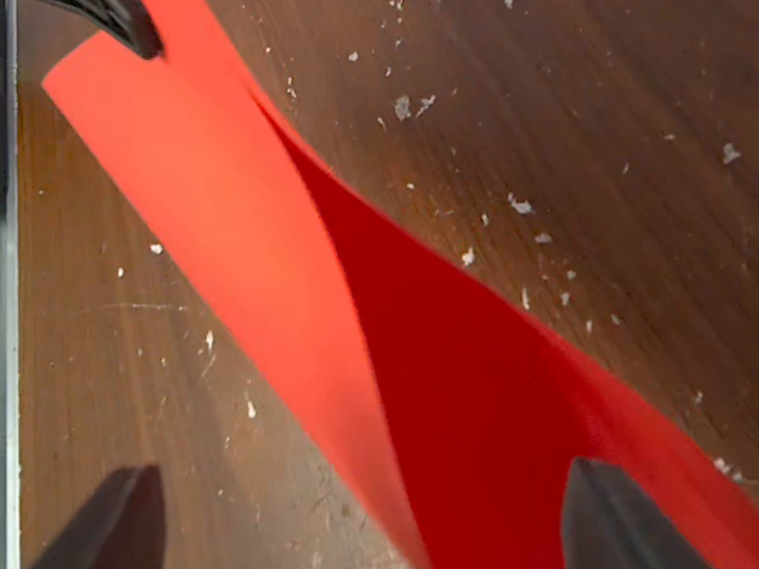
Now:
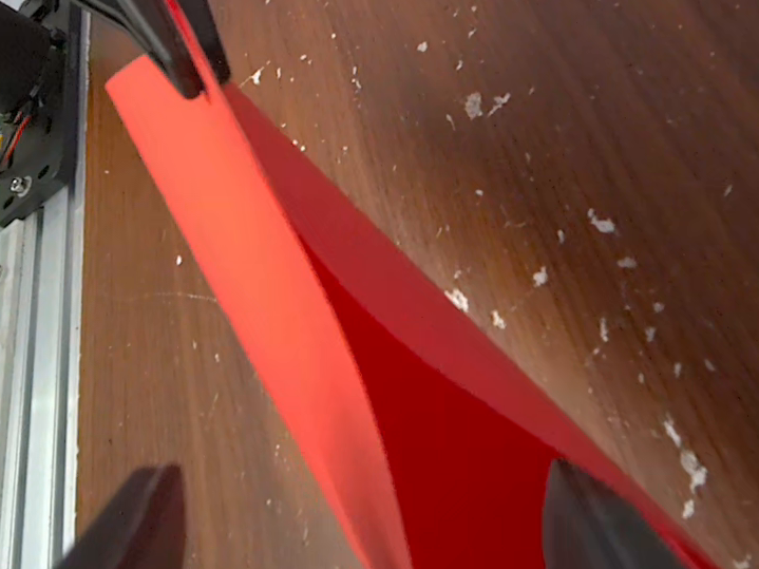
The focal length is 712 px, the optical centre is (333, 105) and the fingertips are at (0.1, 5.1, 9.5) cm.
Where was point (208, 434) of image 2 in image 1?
[157, 436]
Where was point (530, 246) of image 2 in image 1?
[458, 231]
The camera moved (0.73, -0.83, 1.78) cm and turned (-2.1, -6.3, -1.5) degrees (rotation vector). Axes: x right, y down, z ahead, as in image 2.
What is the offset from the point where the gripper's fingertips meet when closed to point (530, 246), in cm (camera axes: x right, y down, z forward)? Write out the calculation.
Same point in image 1: (458, 231)
Lens distortion: small
With the camera's turn undone = (458, 231) rotated by (2.1, 6.3, 1.5) degrees = (537, 211)
Disparity in y = 211 - 246 = -35 px
Pixels from centre = 211 - 105 = 106 px
Depth = (focal length · move down - pixels from centre · move ahead) / disparity = (712 · (-0.83) - 106 · 1.78) / (-35) = (-590.96 - 188.68) / (-35) = -779.64 / (-35) = 22.3 cm
Right of the camera ≈ 6.1 cm
Down from the camera ≈ 4.1 cm
From the fingertips = (right, down, depth) - fingertips = (6.1, 4.1, 22.3) - (0.1, 5.1, 9.5) = (6.0, -1.0, 12.8) cm
If I closed now, would that point be between the fingertips? no
